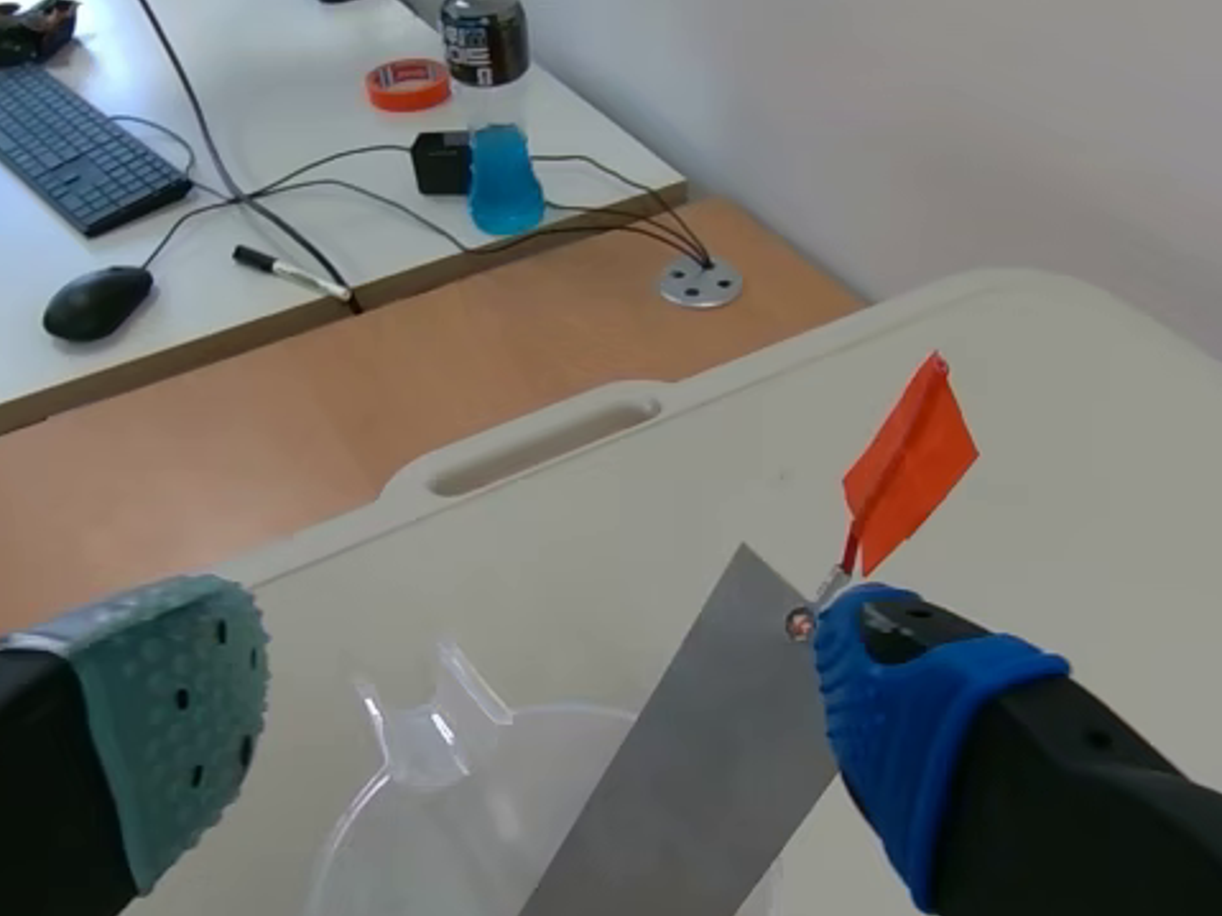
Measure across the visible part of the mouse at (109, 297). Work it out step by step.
True size ≈ 9.6 cm
Edge pixels: (45, 330), (150, 277)
Size in pixels = √((150 - 45)² + (330 - 277)²) = 118 px
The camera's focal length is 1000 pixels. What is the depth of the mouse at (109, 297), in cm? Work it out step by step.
Depth = focal length × true size / size in pixels = 1000 × 9.6 / 118 = 81.4 cm
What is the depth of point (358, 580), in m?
0.360
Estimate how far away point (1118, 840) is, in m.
0.080
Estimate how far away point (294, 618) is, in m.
0.350
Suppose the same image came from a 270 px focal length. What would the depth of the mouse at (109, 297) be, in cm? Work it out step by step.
Depth = focal length × true size / size in pixels = 270 × 9.6 / 118 = 22.0 cm
